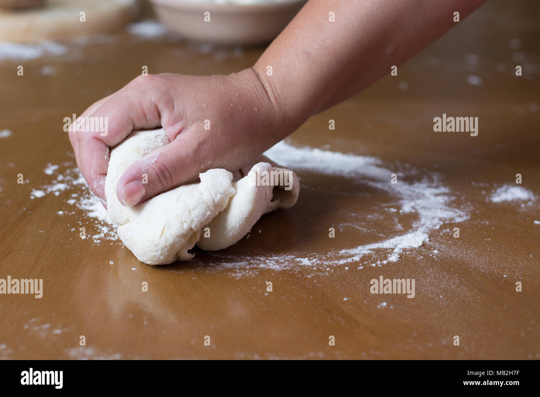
Query: How far into the scene is the dough seen at <192, 204>, counting from the camera? Round it.
Result: 63 cm
